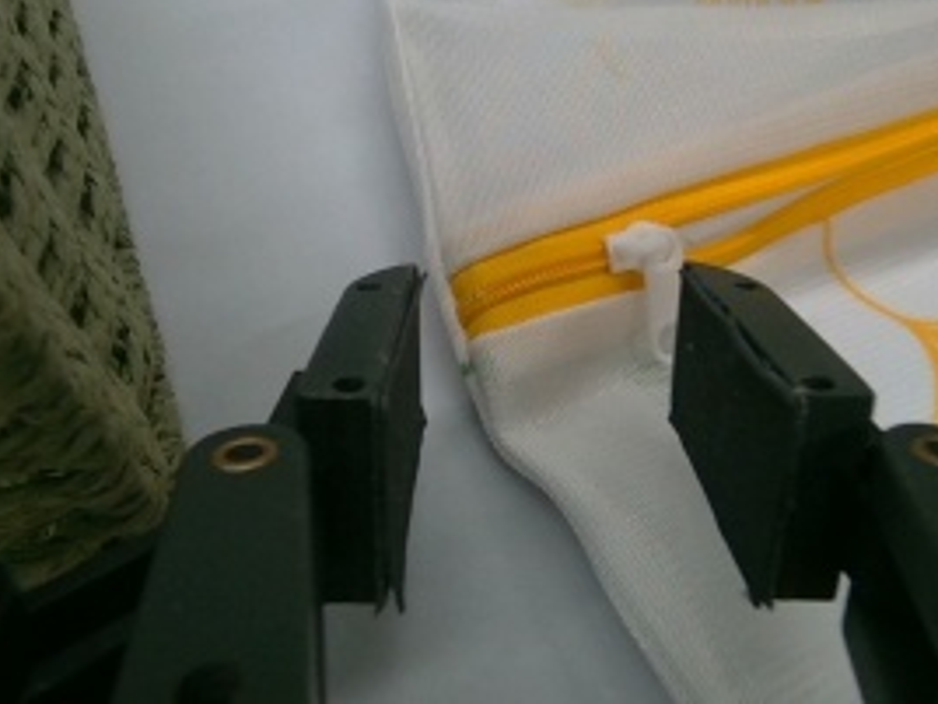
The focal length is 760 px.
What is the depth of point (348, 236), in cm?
14.4
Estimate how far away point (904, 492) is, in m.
0.061
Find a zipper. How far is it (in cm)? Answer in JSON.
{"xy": [547, 274], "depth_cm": 10.6}
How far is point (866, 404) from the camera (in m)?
0.067
